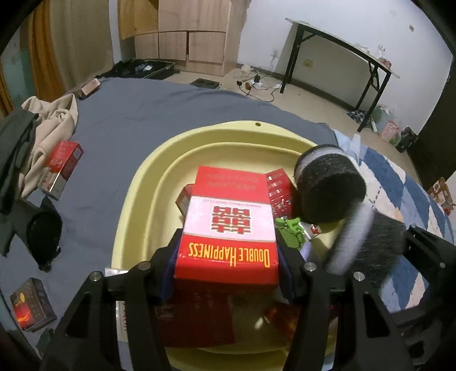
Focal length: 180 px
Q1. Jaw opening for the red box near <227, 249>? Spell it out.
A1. fifty-three millimetres

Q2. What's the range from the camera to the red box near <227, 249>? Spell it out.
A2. eighty-nine millimetres

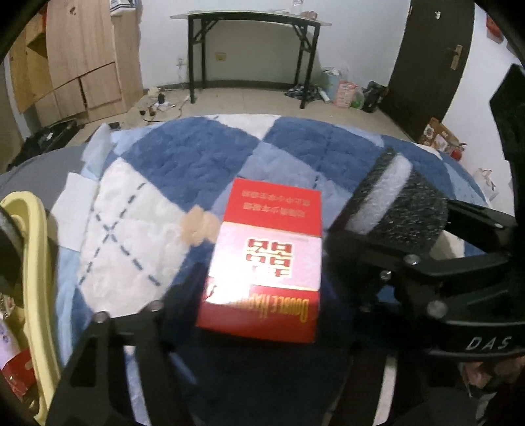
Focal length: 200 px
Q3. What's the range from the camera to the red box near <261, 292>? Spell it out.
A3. eighty-nine millimetres

